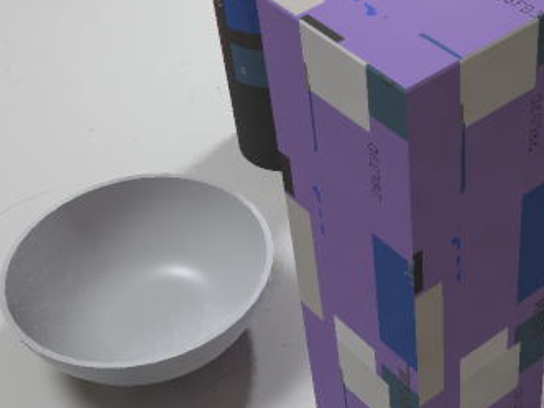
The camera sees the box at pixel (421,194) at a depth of 13.8 inches.
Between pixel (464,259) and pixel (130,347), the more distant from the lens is pixel (130,347).
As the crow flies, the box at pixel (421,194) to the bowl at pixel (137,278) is 10.5 inches.
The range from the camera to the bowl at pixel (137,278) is 23.1 inches.
